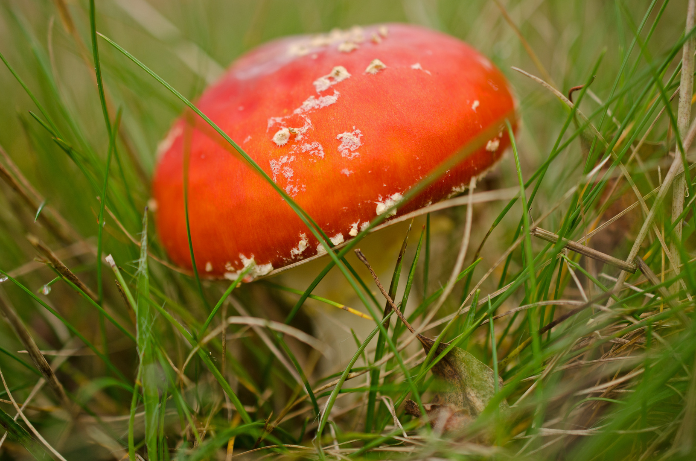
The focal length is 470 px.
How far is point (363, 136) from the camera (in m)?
0.119
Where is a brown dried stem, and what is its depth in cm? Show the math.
Pixel: (582, 249)
Endpoints: (531, 230), (634, 270)
Size in pixels = sqrt((634 - 531)**2 + (270 - 230)**2) = 110 px
Real size ~ 2.8 cm
Distance from the camera = focal length * real size / size in pixels = 470 * 2.8 / 110 = 12.0 cm
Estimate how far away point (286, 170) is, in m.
0.120
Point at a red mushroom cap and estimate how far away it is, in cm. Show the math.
Pixel: (325, 141)
Endpoints: (158, 214), (495, 69)
Size in pixels = sqrt((495 - 158)**2 + (214 - 69)**2) = 367 px
Real size ~ 9.9 cm
Distance from the camera = focal length * real size / size in pixels = 470 * 9.9 / 367 = 12.7 cm
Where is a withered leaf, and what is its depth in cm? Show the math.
Pixel: (458, 389)
Endpoints: (454, 347), (461, 428)
Size in pixels = sqrt((461 - 454)**2 + (428 - 347)**2) = 81 px
Real size ~ 2.1 cm
Distance from the camera = focal length * real size / size in pixels = 470 * 2.1 / 81 = 12.2 cm
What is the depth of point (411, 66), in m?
0.131
